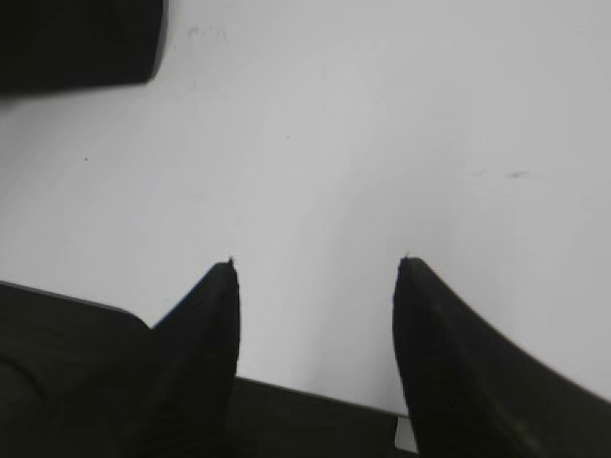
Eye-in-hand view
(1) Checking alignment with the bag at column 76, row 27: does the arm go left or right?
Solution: Left.
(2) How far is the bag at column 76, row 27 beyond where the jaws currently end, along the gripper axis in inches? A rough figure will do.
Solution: 11 in.
